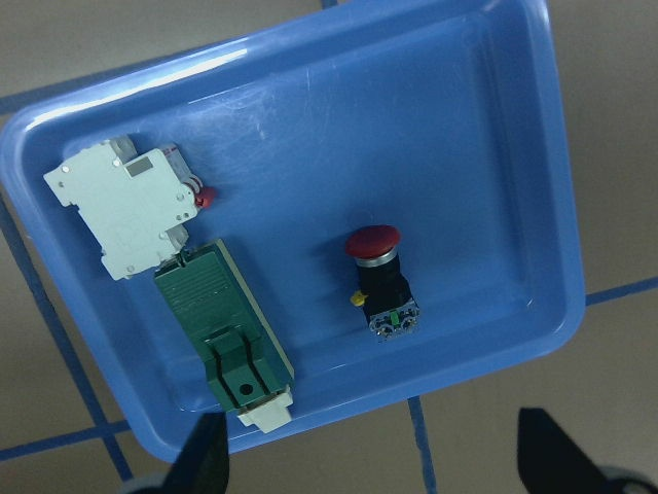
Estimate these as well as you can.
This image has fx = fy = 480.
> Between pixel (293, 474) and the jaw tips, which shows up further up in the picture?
the jaw tips
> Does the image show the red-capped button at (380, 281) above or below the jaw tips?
above
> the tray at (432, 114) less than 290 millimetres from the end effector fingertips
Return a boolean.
true
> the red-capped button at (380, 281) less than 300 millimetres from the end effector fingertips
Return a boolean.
true
